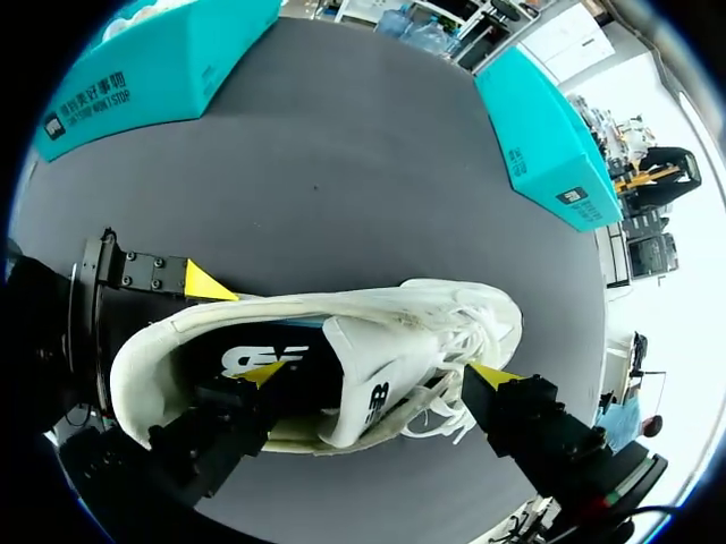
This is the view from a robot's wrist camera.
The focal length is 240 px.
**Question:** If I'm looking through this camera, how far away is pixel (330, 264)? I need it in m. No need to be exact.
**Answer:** 0.19 m

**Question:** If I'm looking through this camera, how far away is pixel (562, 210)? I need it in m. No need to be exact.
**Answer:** 0.35 m

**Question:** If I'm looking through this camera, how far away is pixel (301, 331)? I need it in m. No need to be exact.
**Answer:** 0.13 m

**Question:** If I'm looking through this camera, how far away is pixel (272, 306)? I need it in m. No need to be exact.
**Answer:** 0.09 m

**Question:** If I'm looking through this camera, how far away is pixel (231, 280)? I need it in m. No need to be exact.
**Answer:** 0.15 m

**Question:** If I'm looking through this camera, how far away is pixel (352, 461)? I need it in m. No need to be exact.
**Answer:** 0.17 m

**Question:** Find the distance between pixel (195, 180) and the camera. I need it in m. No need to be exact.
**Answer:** 0.14 m

